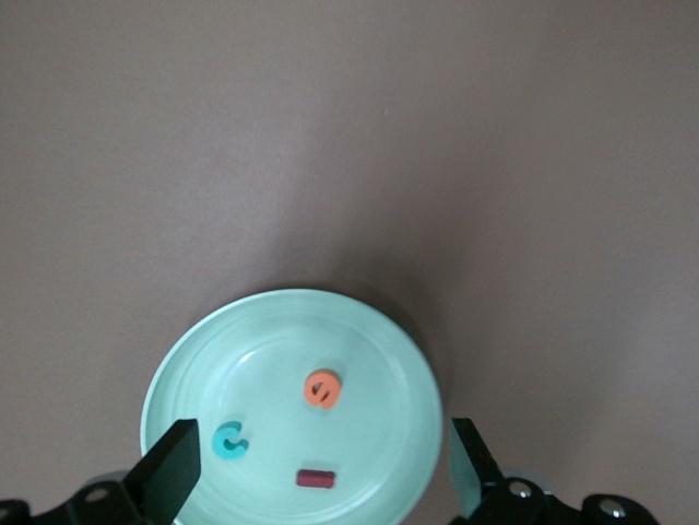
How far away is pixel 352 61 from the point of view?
0.922 ft

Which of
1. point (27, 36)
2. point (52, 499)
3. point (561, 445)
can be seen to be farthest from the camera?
point (561, 445)

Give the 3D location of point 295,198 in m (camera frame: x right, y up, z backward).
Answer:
(-0.039, 0.046, -0.287)

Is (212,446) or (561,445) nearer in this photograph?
(212,446)

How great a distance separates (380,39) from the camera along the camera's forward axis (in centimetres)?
28.2

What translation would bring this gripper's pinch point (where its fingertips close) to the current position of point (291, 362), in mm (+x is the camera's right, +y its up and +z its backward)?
(-33, -4, -130)

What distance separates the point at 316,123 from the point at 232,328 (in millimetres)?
148

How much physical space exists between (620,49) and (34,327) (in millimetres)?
448

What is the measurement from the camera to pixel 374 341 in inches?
11.57

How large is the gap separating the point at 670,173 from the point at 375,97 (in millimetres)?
229

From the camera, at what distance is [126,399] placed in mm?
289

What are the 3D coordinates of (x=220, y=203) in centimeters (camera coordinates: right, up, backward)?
(-8.9, 4.2, -28.2)

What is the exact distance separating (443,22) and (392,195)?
0.398 ft

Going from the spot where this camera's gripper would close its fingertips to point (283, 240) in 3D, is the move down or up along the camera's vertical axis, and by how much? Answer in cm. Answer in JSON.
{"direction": "up", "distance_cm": 8.1}

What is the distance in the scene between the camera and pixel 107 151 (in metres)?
0.270

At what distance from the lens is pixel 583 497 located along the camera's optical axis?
0.335 m

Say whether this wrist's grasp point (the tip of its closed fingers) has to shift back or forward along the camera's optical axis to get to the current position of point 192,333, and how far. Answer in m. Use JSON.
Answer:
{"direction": "forward", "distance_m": 0.098}

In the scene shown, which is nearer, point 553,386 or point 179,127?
point 179,127

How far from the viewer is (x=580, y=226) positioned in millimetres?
311

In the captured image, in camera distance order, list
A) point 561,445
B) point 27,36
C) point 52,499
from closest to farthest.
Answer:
point 27,36, point 52,499, point 561,445

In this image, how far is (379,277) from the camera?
0.299 metres

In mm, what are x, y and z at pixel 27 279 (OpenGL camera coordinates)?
(-212, -8, -273)

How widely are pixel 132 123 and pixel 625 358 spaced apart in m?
0.393

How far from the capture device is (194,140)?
275 mm

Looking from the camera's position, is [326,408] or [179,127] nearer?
[179,127]

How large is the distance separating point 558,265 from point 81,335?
0.339 meters

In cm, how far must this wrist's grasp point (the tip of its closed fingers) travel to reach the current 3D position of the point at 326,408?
13.7
